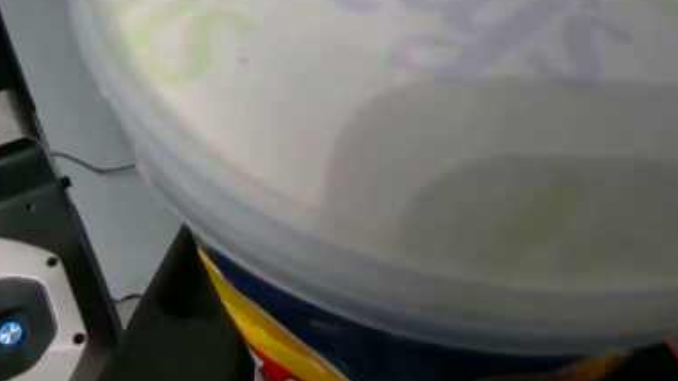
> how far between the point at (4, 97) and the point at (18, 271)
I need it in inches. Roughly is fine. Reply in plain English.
Straight-line distance, the point at (4, 97) to the point at (18, 271): 6 inches.
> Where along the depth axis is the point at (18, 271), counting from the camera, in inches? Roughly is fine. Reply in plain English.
The camera is separated from the point at (18, 271) by 16 inches.
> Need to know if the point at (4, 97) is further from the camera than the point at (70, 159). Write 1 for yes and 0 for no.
0
